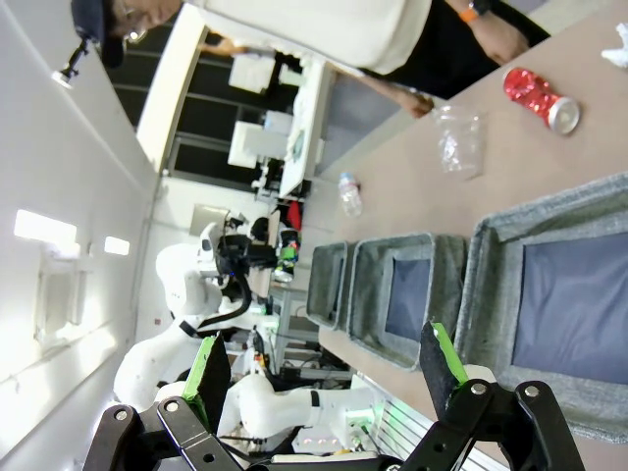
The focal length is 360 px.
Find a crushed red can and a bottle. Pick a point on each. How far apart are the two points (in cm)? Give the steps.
Crushed red can: at (526, 87), depth ~ 38.7 cm
Bottle: at (347, 186), depth ~ 103.5 cm
Difference across the image ~ 18.7 cm
Depth difference = 103.5 - 38.7 = 64.8 cm
Distance = sqrt(difference across the image**2 + depth difference**2) = sqrt(18.7**2 + 64.8**2) = 67.4 cm
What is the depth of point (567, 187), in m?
0.360
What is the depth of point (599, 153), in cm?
31.2
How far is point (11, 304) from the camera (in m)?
1.770
